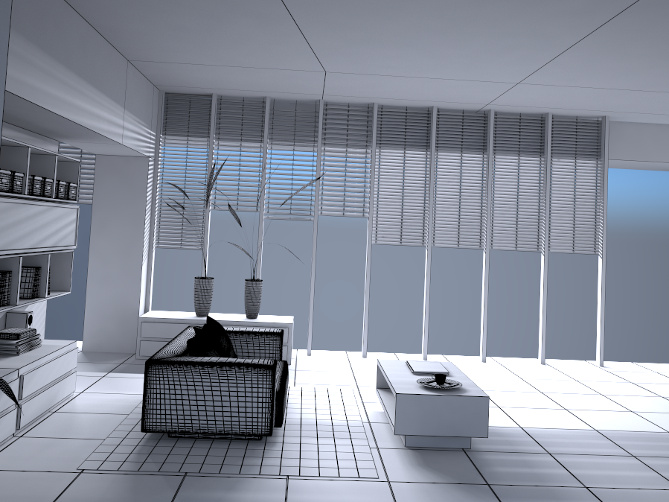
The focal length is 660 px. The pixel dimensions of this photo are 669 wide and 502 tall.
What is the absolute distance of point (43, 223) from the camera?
17.6 ft

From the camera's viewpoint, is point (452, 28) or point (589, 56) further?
point (589, 56)

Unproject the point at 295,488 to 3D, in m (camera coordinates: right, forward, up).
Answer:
(-0.22, 3.90, -1.35)

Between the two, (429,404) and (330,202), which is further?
(330,202)

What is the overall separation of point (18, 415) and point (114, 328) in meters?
2.97

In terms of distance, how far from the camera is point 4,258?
504 centimetres

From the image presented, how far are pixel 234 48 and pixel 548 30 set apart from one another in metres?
2.67

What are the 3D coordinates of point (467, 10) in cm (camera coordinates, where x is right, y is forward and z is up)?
(93, 444, 167)

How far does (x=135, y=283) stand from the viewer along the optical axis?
7.51 metres

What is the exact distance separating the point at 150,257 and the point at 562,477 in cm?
520

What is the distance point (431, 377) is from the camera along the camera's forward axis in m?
5.17

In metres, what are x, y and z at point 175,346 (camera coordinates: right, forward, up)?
(-1.20, 5.03, -0.71)

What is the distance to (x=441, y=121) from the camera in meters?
7.99

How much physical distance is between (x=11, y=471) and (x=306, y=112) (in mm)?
5355

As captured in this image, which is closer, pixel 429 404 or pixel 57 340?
pixel 429 404

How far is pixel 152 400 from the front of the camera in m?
4.53

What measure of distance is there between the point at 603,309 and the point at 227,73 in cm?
523

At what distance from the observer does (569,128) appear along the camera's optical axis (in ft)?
26.5

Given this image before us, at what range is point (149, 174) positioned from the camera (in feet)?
24.8

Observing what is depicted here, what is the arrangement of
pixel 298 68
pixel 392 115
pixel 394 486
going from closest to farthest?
1. pixel 394 486
2. pixel 298 68
3. pixel 392 115

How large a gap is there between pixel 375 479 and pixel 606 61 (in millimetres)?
3948

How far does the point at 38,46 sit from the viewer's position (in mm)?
4264

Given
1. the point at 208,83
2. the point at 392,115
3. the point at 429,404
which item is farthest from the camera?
the point at 392,115
